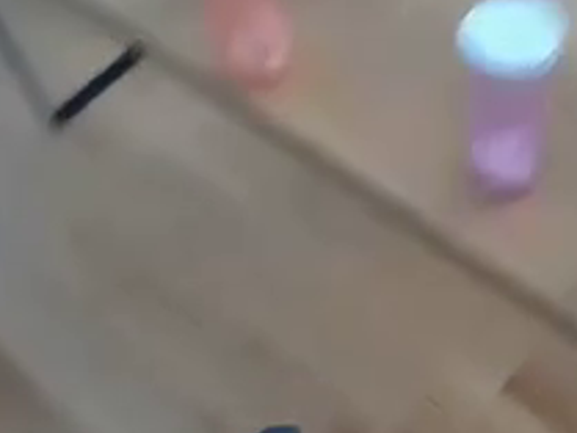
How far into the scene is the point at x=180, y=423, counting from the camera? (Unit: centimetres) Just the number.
41.3
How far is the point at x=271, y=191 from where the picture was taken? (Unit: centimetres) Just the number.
47.7
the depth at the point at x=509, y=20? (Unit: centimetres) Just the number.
23.5
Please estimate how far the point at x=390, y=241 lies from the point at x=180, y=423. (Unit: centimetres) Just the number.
13.5
